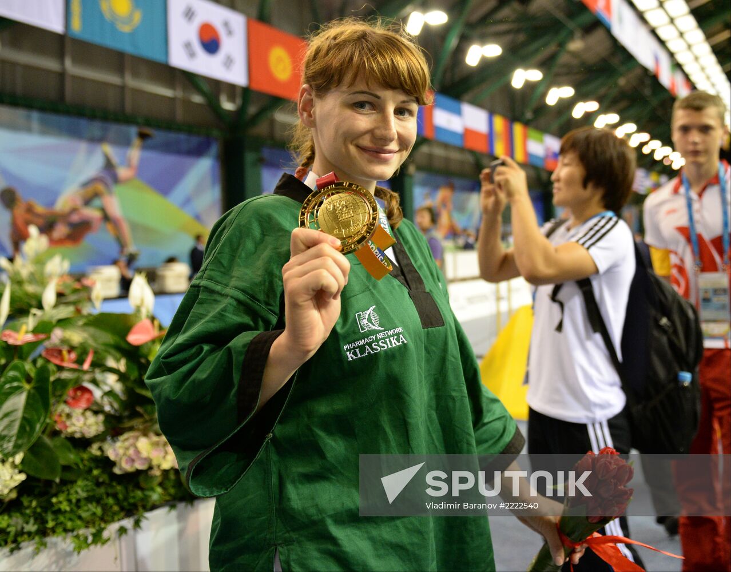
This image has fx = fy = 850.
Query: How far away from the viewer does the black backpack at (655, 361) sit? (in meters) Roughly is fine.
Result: About 2.03 m.
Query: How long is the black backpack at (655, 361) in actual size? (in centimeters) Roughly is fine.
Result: About 51 cm.
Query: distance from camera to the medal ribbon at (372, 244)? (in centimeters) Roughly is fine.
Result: About 115 cm.
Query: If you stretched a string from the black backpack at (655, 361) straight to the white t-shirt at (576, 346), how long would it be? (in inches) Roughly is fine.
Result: About 8 in.
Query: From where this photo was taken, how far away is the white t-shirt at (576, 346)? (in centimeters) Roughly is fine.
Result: About 197 cm.
